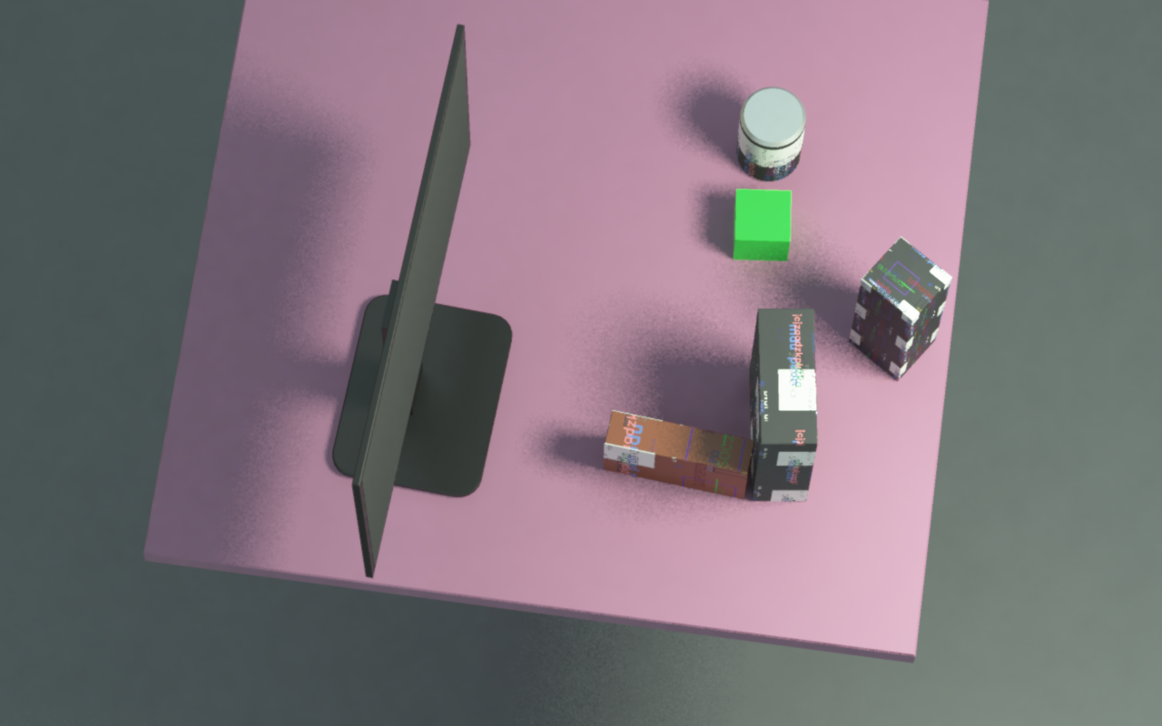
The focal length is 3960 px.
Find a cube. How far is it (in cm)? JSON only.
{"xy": [762, 225], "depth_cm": 445.5}
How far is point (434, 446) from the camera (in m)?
4.42
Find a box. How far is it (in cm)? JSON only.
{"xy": [782, 404], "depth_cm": 423.6}
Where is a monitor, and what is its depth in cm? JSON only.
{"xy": [423, 353], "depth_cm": 432.4}
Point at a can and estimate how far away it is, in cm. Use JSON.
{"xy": [771, 133], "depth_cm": 444.1}
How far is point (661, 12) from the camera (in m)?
4.61
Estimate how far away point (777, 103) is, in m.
4.45
